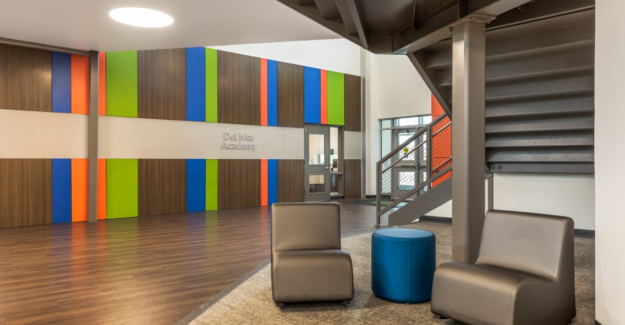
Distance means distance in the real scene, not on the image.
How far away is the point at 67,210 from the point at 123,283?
485cm

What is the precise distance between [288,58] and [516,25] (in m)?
7.66

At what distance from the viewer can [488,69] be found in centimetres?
507

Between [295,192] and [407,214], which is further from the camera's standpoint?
[295,192]

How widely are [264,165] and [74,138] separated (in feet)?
14.2

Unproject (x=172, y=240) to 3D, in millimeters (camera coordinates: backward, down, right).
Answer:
(-6262, 1152, -2063)

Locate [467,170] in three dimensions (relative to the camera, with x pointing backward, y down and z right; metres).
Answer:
(-3.89, 0.07, 1.42)

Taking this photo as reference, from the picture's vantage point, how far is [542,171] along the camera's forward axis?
622 centimetres

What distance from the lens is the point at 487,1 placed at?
3637mm

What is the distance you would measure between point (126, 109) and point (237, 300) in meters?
6.36

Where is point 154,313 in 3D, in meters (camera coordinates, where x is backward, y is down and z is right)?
(-3.35, 1.19, -1.24)

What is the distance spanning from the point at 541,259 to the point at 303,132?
29.3ft

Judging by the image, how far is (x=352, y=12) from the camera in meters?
4.03

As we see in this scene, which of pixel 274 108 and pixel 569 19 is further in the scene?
pixel 274 108

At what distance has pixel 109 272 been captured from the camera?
4.54m

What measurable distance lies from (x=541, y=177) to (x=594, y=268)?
92.4 inches

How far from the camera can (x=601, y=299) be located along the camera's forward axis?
2895mm

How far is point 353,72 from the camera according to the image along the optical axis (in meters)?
12.9

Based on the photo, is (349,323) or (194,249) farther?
(194,249)

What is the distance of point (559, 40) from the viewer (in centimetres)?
427

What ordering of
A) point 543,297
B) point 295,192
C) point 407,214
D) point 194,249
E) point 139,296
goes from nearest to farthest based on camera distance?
point 543,297 → point 139,296 → point 194,249 → point 407,214 → point 295,192

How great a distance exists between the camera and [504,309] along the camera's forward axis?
2.70 meters

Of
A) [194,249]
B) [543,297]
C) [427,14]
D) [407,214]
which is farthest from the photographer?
[407,214]
